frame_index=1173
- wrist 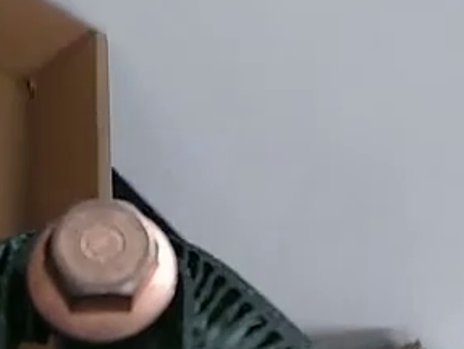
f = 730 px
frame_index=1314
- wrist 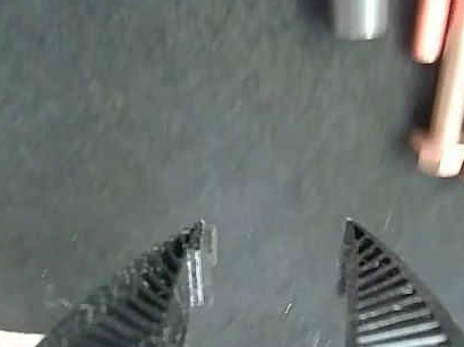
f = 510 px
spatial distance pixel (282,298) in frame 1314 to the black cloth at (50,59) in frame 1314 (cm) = 13.6
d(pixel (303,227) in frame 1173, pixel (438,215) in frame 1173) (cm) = 5.5
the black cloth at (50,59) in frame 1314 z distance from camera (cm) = 17.6
